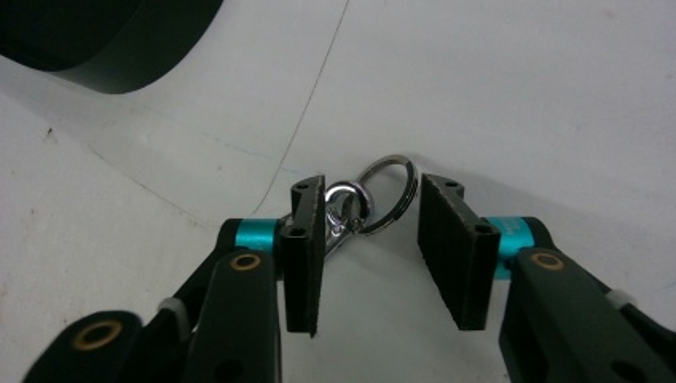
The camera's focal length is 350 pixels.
[INFO] the metal key clip camera distance: 0.122 metres
[INFO] depth to the point at x=268, y=176: 0.146 metres
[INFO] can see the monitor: No
